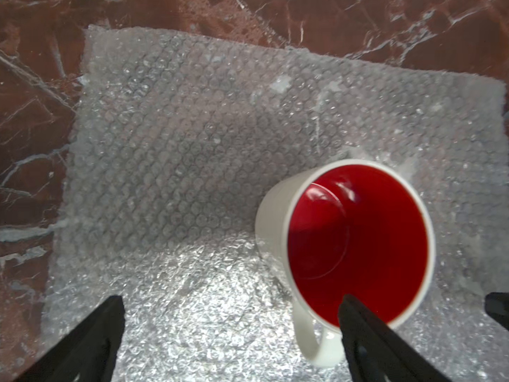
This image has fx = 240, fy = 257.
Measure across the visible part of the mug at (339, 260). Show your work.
Real size ≈ 8.9 cm
Opposite edges: (284, 283), (431, 223)
Apparent size = √((431 - 284)² + (283 - 223)²) = 159 px
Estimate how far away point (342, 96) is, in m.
0.222
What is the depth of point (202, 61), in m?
0.213
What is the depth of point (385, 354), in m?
0.067
